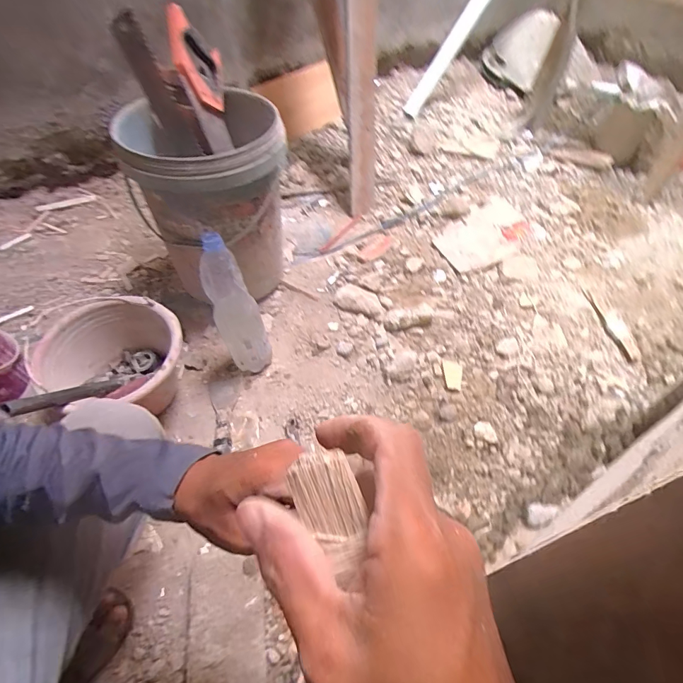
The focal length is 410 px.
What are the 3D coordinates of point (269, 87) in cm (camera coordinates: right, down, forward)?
(-24.1, -85.2, 138.5)

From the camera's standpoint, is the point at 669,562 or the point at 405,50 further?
the point at 405,50

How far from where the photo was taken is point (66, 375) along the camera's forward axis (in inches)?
33.51

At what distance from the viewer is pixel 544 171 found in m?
1.360

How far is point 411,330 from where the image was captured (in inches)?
37.68

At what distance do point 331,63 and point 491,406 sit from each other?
1163 mm

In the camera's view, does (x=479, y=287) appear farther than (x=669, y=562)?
Yes

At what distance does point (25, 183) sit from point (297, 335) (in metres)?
0.968

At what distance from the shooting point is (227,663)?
55.9 cm

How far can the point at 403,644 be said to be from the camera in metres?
0.128

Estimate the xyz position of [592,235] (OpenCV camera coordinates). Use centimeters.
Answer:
(69.6, -29.3, 114.6)

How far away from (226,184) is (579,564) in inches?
29.62

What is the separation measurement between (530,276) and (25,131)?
4.617 feet

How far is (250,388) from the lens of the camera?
88.6 centimetres

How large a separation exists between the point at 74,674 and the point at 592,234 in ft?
4.655

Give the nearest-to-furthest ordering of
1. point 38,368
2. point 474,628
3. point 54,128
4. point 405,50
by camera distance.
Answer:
1. point 474,628
2. point 38,368
3. point 54,128
4. point 405,50

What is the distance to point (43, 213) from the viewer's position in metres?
1.229

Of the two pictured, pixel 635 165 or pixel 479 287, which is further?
pixel 635 165

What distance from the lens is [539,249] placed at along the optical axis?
3.617 ft

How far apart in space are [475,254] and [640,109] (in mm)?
730

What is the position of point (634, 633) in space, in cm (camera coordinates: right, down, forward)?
(11.9, 11.9, 16.8)

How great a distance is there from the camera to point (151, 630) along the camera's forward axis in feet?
2.002

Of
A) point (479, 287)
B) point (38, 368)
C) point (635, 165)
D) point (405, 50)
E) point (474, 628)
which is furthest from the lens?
point (405, 50)
